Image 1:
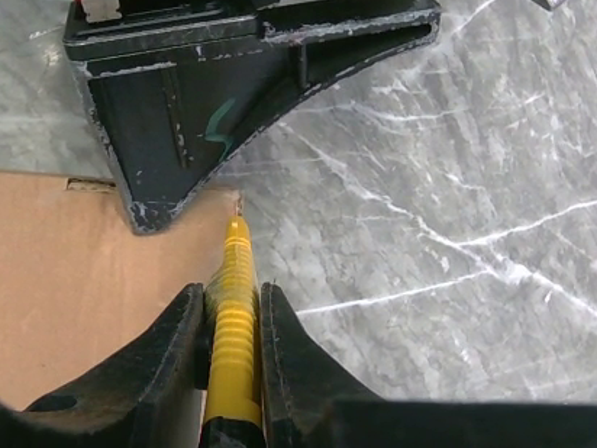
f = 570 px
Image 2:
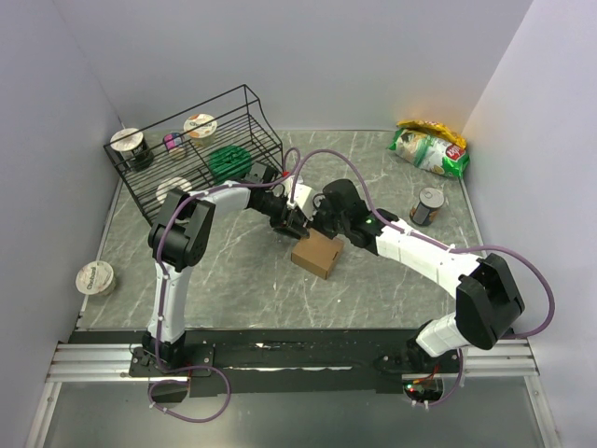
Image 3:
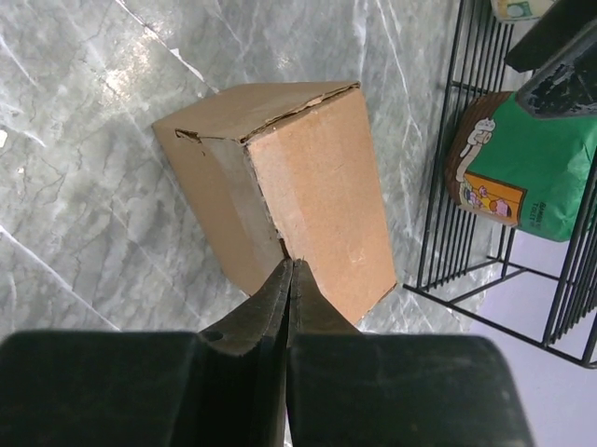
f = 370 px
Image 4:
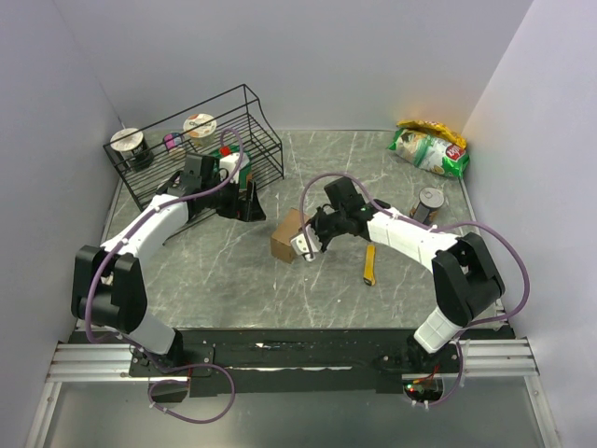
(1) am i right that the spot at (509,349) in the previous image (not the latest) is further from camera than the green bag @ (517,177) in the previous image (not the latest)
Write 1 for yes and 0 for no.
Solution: 1
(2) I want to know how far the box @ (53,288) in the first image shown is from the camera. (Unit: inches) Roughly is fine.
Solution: The box @ (53,288) in the first image shown sits about 8 in away.
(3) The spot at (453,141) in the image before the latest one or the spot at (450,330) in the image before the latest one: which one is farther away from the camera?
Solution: The spot at (450,330) in the image before the latest one is the more distant one.
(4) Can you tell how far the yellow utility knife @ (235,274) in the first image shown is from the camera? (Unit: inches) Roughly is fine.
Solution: It's roughly 6 in from the lens.
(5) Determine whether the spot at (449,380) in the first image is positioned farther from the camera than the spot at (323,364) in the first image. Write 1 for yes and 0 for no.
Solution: 1
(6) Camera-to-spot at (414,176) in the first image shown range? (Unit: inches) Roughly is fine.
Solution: Maybe 13 in.
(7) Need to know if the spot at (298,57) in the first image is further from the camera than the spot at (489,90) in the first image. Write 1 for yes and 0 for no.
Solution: 0
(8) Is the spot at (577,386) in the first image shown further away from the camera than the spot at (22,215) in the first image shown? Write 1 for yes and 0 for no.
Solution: 1
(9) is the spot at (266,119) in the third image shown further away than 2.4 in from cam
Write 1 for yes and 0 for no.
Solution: 1
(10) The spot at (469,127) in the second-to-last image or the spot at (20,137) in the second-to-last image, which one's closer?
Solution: The nearer one is the spot at (20,137) in the second-to-last image.
